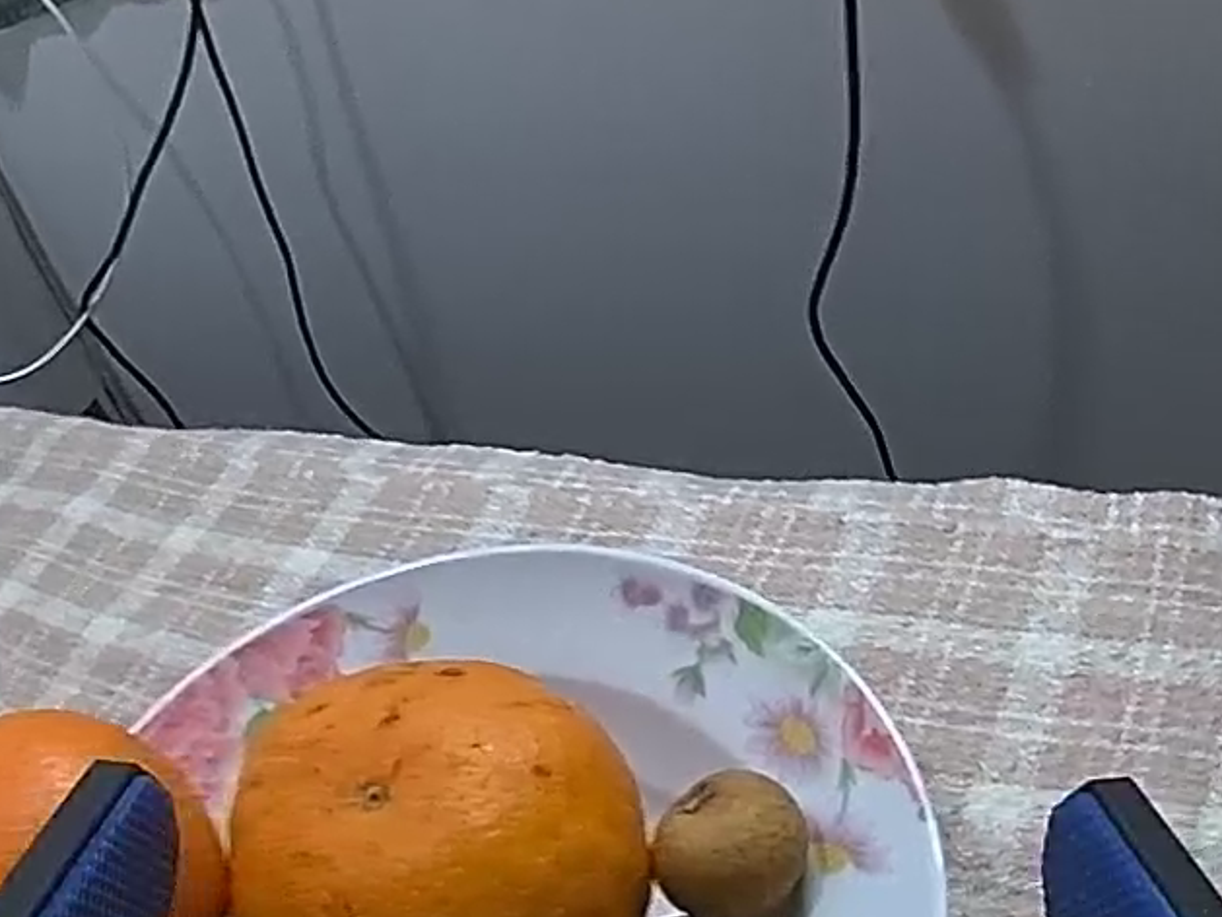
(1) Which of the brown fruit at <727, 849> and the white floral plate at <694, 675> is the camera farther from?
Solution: the white floral plate
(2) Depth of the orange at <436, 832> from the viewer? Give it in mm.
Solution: ~171 mm
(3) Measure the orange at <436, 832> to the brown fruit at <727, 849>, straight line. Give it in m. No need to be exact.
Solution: ~0.05 m
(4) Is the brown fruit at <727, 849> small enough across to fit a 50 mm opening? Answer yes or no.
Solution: yes
